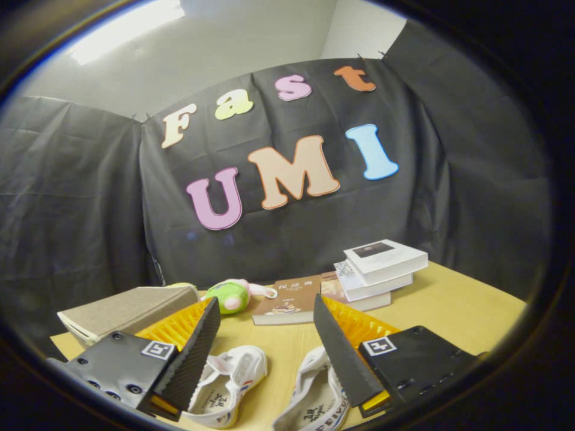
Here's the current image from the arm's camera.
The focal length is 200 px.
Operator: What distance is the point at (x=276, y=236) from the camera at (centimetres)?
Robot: Approx. 93cm
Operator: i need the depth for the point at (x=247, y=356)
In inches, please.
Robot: Approx. 9in
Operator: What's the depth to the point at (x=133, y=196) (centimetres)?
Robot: Approx. 94cm
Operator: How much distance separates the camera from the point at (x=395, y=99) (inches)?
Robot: Approx. 32in
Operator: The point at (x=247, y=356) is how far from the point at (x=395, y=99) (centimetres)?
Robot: Approx. 137cm
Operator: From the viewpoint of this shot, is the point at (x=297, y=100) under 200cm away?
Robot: Yes
